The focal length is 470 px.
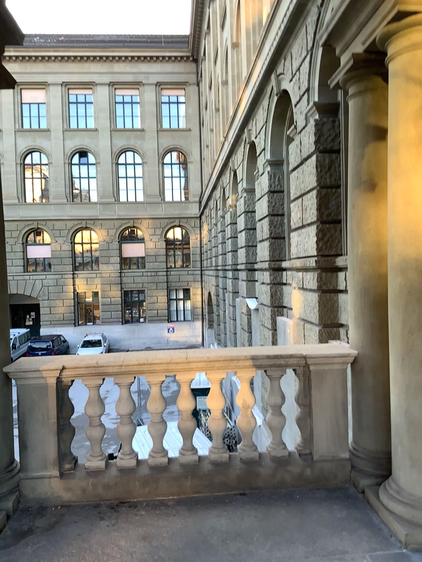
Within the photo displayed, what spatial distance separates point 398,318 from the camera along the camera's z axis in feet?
9.04

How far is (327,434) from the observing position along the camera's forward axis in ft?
11.3

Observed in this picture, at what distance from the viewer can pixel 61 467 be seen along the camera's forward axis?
132 inches

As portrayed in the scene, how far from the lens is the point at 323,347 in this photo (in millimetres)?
3463

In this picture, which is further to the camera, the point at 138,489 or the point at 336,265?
the point at 336,265

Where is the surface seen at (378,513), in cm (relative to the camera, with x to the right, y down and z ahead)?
(105, 150, 293)

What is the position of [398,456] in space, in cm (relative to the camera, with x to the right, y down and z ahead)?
(116, 113, 289)

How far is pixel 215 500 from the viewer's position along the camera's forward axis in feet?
10.7

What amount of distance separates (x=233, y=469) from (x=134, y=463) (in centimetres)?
72

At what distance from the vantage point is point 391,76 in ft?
9.37

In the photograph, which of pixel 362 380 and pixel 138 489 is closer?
pixel 138 489

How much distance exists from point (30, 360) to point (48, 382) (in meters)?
0.28

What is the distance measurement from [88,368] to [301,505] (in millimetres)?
1746

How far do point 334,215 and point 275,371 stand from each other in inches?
50.8

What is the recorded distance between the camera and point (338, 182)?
359cm

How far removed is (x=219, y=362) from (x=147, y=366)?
1.72 ft

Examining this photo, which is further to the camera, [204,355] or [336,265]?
[336,265]

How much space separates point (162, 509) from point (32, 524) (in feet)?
2.73

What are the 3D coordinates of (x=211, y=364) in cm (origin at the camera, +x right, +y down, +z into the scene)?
(1, 65, 338)

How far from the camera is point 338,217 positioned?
3.61 m

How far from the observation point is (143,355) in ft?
11.0
